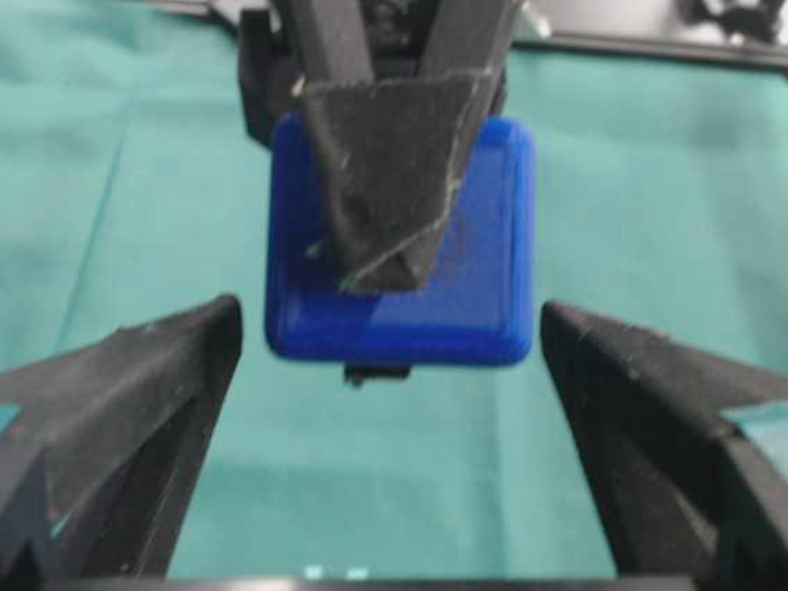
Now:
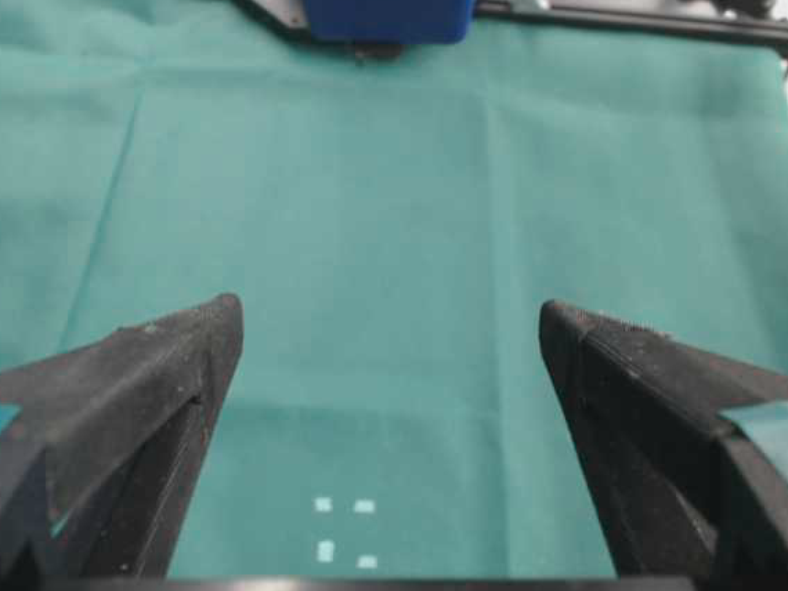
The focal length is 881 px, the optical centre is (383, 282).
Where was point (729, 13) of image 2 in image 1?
[736, 38]
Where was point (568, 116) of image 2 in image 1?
[570, 149]
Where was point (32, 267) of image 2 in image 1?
[9, 315]
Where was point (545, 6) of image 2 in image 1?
[546, 32]
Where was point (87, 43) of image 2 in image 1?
[71, 74]
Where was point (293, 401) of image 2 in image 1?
[282, 459]
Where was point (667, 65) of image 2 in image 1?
[672, 94]
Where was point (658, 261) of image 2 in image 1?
[665, 304]
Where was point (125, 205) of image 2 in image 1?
[107, 247]
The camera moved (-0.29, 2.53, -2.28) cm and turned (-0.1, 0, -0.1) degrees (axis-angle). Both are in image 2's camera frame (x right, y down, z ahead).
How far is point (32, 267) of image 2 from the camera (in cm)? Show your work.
Same point in image 1: (9, 315)
Lens distortion: small
With the camera's turn undone = (9, 315) rotated by (0.1, 0, 0.1) degrees = (9, 313)
Shift in y = 313 - 267 = 46 px
Pixels from centre = 313 - 282 = 31 px
Depth = (focal length * move down - pixels from centre * move ahead) / shift = (881 * 2.53 - 31 * (-2.28)) / 46 = (2228.93 - (-70.68)) / 46 = 2299.61 / 46 = 50.0 cm
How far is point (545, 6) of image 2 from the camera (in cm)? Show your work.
Same point in image 1: (546, 32)
Lens distortion: small
With the camera's turn undone = (546, 32) rotated by (0.1, 0, 0.1) degrees = (547, 31)
Shift in y = 31 - 6 = 25 px
Pixels from centre = 31 - 282 = -251 px
Depth = (focal length * move down - pixels from centre * move ahead) / shift = (881 * 2.53 - (-251) * (-2.28)) / 25 = (2228.93 - 572.28) / 25 = 1656.65 / 25 = 66.3 cm
